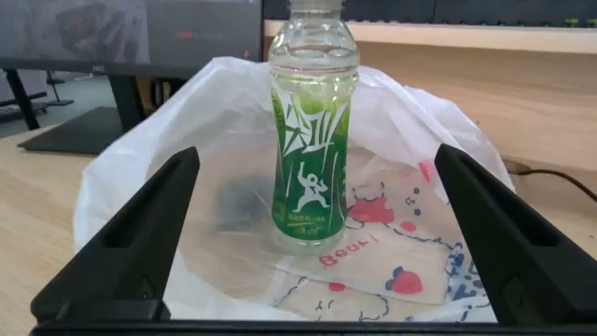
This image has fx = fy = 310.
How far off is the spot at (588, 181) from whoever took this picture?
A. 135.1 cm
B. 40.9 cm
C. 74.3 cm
B.
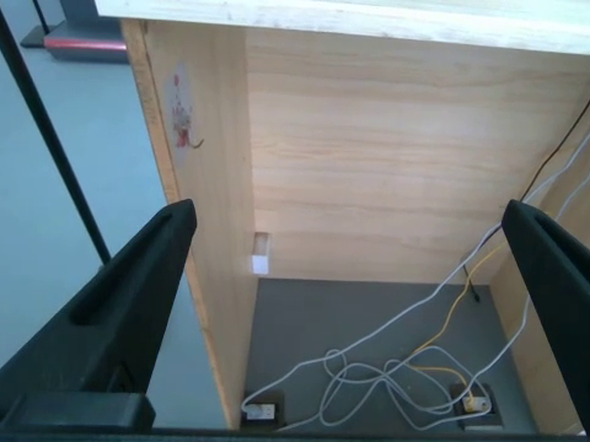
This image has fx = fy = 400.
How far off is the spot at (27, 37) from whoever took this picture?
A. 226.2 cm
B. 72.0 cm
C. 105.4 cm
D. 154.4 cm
A.
